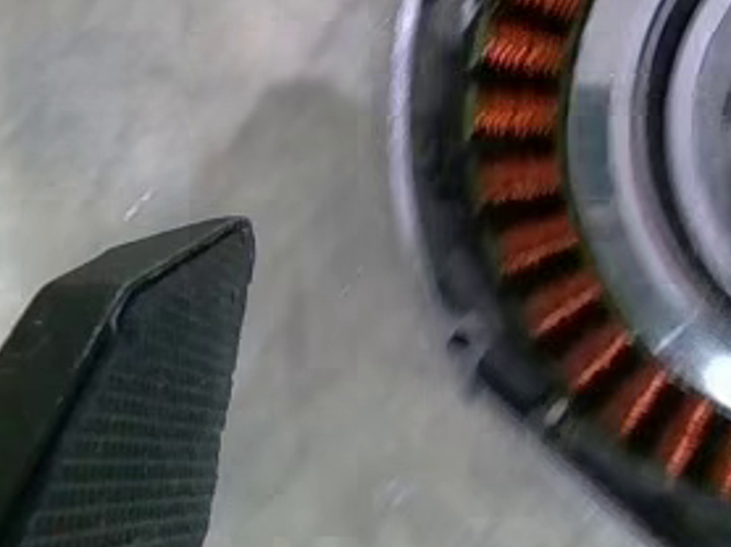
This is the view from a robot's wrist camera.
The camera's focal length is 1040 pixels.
Along the depth axis, the point at (290, 261) lies beyond the point at (151, 485) by 1.6in.
Checking the point at (101, 316) against the point at (440, 290), the farther from the camera turns out to be the point at (440, 290).
Going straight from the point at (101, 316) to the point at (151, 485) covers 0.5in.
The point at (585, 19) is at a depth of 3.9in.
The depth of the point at (237, 182) is 4.7in.
In camera coordinates, the point at (695, 240) has a depth of 3.9in.
The point at (440, 290) and the point at (695, 240) sit about 1.0in from each other.
